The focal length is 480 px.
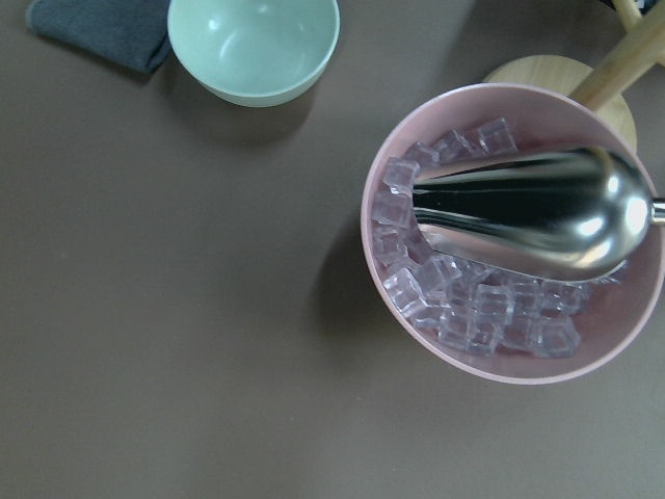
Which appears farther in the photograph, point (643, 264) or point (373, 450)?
point (373, 450)

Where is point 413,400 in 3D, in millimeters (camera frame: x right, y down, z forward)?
(62, 120, 376)

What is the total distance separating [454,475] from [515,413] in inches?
2.67

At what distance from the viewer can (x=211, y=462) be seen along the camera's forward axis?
36.2 centimetres

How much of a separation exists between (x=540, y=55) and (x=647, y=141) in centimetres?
12.3

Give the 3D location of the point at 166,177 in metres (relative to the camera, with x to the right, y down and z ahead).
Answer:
(-0.141, -0.060, 0.407)

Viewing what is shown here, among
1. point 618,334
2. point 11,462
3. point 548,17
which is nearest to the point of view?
point 618,334

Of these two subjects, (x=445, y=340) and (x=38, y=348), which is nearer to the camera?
(x=445, y=340)

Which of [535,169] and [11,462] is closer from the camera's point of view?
[535,169]

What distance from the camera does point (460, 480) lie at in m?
0.365

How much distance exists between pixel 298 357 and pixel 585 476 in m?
0.239

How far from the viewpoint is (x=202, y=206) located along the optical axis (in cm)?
40.2

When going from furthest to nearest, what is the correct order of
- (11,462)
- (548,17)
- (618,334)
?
(548,17), (11,462), (618,334)

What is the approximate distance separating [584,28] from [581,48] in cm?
2.2

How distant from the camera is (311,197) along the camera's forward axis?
407mm

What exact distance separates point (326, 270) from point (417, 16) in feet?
0.833

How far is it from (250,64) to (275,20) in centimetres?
4.6

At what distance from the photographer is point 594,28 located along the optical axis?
17.75 inches

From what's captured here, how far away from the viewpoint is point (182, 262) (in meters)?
0.392

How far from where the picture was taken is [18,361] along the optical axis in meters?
0.372

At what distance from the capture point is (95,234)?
395mm

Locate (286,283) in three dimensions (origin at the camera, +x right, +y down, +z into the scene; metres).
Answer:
(-0.039, 0.029, 0.392)

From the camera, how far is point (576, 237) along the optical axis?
0.301 m
